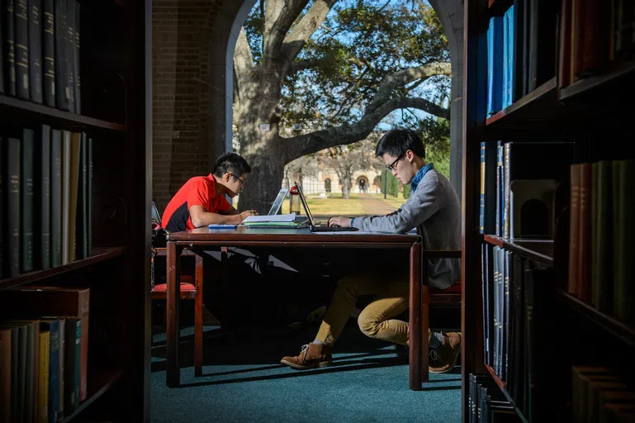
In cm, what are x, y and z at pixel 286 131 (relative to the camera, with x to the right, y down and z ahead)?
(-95, -242, 1878)

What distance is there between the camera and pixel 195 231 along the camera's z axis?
336cm

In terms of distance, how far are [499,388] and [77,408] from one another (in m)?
1.26

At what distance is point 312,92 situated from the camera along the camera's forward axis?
16.4 meters

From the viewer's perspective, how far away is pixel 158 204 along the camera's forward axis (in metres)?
6.21

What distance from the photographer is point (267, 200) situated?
454 inches

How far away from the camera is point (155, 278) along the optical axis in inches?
159

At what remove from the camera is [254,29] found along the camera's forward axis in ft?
52.8

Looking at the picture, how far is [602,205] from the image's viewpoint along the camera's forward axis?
109cm

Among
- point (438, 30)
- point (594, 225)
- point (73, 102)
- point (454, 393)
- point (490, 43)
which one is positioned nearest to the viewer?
point (594, 225)

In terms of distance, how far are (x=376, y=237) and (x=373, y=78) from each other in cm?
1381

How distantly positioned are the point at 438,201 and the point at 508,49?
4.92 ft

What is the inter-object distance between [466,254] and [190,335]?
272 cm

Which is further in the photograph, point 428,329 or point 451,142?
point 451,142

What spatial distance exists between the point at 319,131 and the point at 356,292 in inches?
401

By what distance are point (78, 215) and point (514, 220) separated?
1.28 meters

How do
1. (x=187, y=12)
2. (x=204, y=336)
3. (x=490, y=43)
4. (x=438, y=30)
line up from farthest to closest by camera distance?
1. (x=438, y=30)
2. (x=187, y=12)
3. (x=204, y=336)
4. (x=490, y=43)

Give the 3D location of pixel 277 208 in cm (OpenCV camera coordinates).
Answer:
(-28, -2, 421)

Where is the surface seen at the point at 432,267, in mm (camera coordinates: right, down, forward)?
(620, 301, 3348)

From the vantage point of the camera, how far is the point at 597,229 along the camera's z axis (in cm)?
111

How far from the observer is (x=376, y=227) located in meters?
3.43

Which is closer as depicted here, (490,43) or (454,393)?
(490,43)

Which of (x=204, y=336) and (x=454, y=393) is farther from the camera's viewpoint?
(x=204, y=336)
